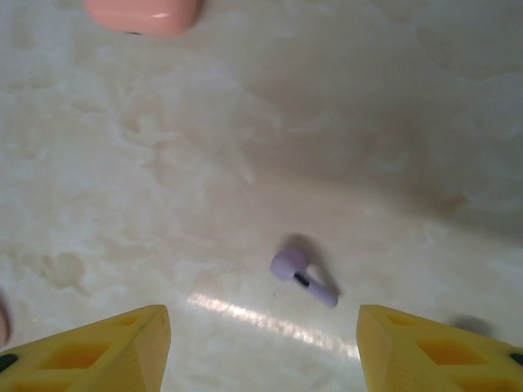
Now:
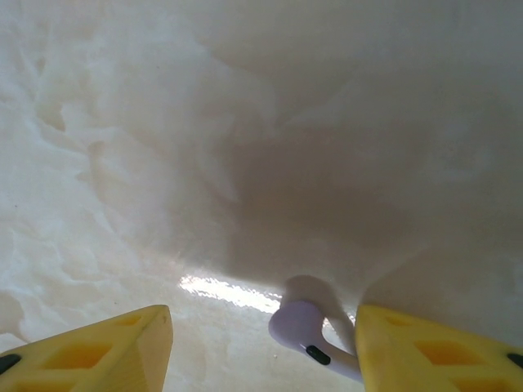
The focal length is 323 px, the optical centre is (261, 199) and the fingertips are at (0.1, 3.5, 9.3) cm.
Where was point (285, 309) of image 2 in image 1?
[282, 253]
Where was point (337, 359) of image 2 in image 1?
[314, 285]
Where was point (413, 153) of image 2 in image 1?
[363, 152]
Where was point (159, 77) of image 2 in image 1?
[208, 101]
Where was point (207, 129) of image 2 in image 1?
[237, 134]
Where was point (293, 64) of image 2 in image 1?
[293, 95]
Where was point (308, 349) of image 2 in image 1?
[294, 277]
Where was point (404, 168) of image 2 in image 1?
[358, 161]
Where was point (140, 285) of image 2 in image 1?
[180, 243]
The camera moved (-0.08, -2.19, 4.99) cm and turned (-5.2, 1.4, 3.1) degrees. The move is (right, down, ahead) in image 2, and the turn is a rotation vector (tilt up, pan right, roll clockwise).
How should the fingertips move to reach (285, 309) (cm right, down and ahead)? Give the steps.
Match in image 1: (282, 253)
Lens distortion: small
Corrected for the turn = (282, 253) rotated by (5.2, -1.4, -3.1) degrees = (276, 222)
Disparity in y = 222 - 309 = -87 px
Pixels from centre = 222 - 199 = 23 px
Depth = (focal length * move down - pixels from centre * move ahead) / disparity = (323 * (-2.19) - 23 * 4.99) / (-87) = (-707.37 - 114.77) / (-87) = -822.14 / (-87) = 9.4 cm
Right of the camera = (x - centre x) * depth / focal length = (285 - 261) * 9.4 / 323 = 0.7 cm
Down from the camera = (y - centre y) * depth / focal length = (309 - 199) * 9.4 / 323 = 3.2 cm
From the fingertips = (right, down, depth) - fingertips = (0.7, 3.2, 9.4) - (0.1, 3.5, 9.3) = (0.6, -0.3, 0.1) cm
If I closed now, would that point be between the fingertips? yes
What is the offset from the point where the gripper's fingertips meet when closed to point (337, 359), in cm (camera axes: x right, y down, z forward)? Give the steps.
Match in image 1: (314, 285)
Lens distortion: small
Corrected for the turn = (314, 285) rotated by (5.2, -1.4, -3.1) degrees = (309, 251)
Disparity in y = 251 - 359 = -108 px
Pixels from centre = 251 - 199 = 52 px
Depth = (focal length * move down - pixels from centre * move ahead) / disparity = (323 * (-2.19) - 52 * 4.99) / (-108) = (-707.37 - 259.48) / (-108) = -966.85 / (-108) = 9.0 cm
Right of the camera = (x - centre x) * depth / focal length = (337 - 261) * 9.0 / 323 = 2.1 cm
Down from the camera = (y - centre y) * depth / focal length = (359 - 199) * 9.0 / 323 = 4.5 cm
From the fingertips = (right, down, depth) - fingertips = (2.1, 4.5, 9.0) - (0.1, 3.5, 9.3) = (2.0, 1.0, -0.3) cm
If I closed now, would that point be between the fingertips? maybe
